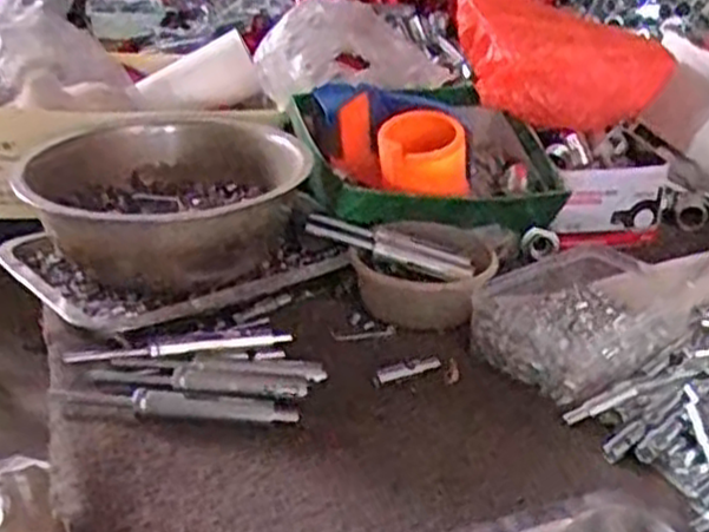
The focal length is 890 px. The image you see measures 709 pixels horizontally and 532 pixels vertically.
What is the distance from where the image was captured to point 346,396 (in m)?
0.592

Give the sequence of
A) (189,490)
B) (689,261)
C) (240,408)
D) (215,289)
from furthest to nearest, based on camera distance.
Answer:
(689,261), (215,289), (240,408), (189,490)

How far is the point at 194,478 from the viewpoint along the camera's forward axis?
52.1 centimetres

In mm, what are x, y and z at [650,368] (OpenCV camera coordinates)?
(210, 73, 628)

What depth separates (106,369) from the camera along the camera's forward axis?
0.602 m

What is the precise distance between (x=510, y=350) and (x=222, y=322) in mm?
215

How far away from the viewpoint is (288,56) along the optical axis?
84.6 cm

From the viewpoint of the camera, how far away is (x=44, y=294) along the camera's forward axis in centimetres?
65.3

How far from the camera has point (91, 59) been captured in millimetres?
913

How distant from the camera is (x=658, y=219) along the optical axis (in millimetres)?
832

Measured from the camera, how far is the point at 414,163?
0.733 m

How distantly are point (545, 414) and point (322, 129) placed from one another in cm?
37.8

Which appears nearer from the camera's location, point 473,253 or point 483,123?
point 473,253

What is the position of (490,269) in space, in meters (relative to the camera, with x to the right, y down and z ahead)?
(0.104, 0.003, 0.678)

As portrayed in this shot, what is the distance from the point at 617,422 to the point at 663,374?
2.95 inches

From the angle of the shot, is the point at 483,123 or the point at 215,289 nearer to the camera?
the point at 215,289

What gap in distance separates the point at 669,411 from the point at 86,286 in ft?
1.402

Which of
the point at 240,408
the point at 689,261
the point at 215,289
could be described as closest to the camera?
the point at 240,408

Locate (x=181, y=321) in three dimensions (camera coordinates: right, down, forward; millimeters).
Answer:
(-125, 40, 640)

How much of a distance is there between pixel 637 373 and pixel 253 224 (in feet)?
0.956

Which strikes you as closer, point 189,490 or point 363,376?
point 189,490

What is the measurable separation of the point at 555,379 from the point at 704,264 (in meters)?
0.250

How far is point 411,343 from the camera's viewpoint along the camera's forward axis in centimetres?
66.3
